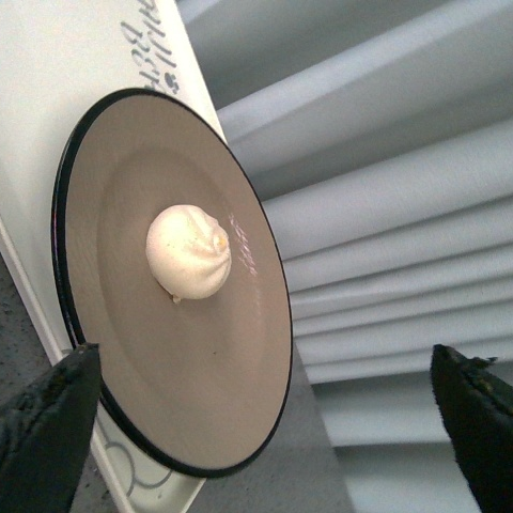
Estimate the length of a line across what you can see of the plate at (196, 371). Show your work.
Actual span ≈ 20.3 cm
Opposite edges: (111, 94), (229, 473)
Span in the image = sqrt((229 - 111)^2 + (473 - 94)^2) = 397 px
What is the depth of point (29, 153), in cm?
22.4
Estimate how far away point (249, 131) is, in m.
0.419
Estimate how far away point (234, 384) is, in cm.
27.4
